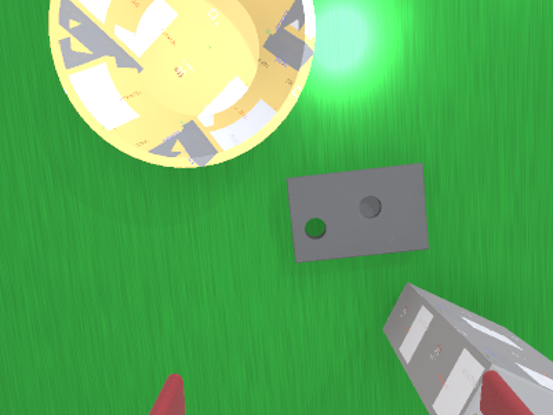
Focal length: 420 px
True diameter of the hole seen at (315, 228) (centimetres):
1.2
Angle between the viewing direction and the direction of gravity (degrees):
5
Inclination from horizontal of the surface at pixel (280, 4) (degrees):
51
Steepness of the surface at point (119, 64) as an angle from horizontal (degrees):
50
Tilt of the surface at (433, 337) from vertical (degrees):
0
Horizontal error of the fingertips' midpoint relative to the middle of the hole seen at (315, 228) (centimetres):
3.3
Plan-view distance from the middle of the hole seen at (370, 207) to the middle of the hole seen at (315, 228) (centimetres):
3.1
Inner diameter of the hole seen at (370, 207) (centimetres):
1.2
